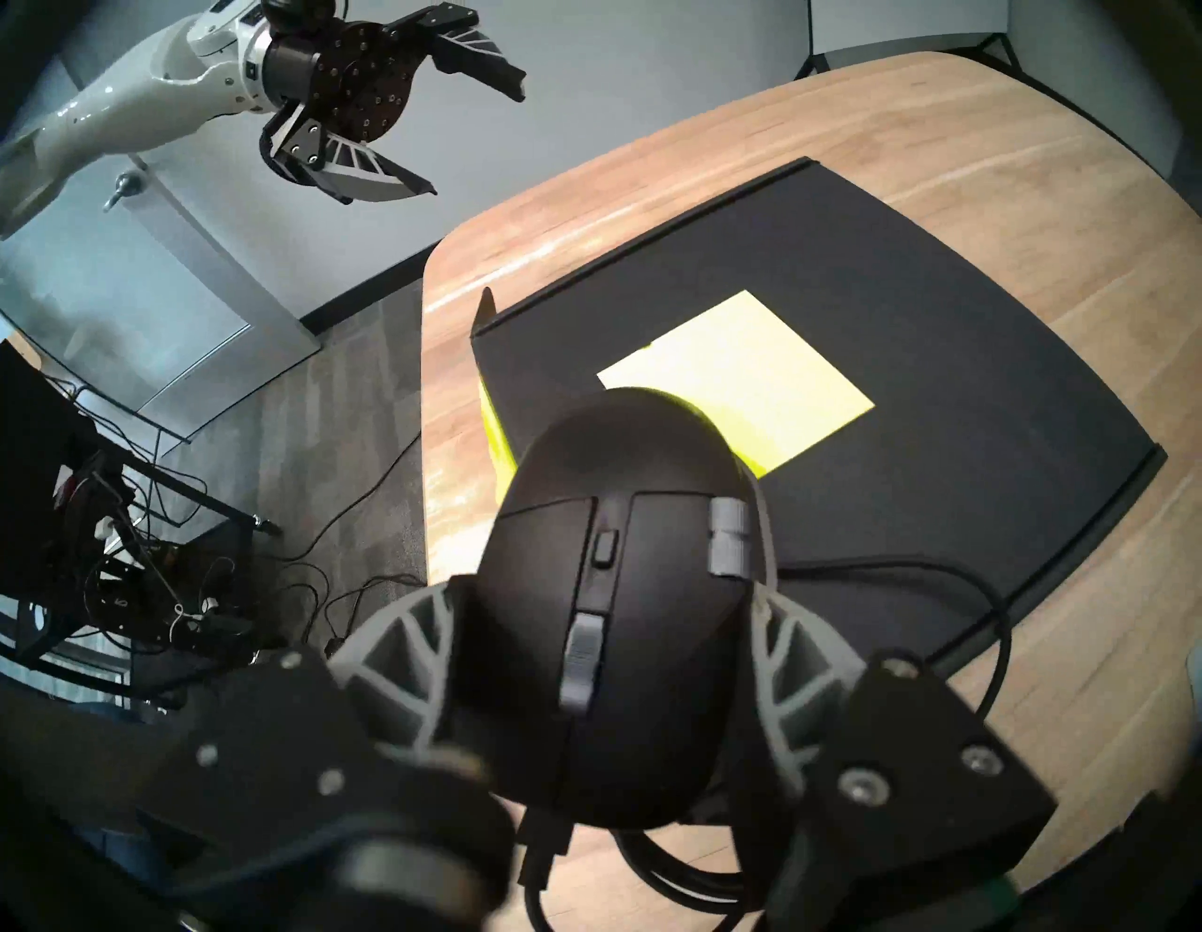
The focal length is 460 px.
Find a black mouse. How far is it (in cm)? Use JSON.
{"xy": [623, 555], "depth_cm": 9.2}
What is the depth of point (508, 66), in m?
0.231
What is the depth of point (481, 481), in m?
0.377
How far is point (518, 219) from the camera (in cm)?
55.7
